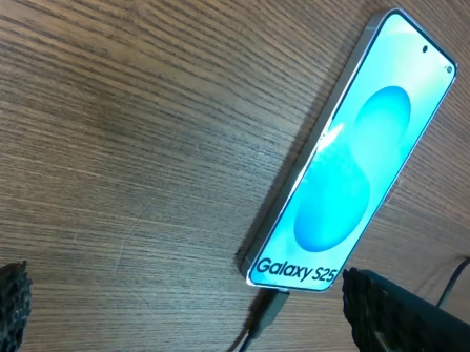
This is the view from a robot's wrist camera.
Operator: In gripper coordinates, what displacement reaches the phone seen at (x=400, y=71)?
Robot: Move the gripper 9.8 centimetres right, 4.1 centimetres up and 9.3 centimetres forward.
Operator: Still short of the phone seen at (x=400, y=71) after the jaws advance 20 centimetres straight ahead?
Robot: No
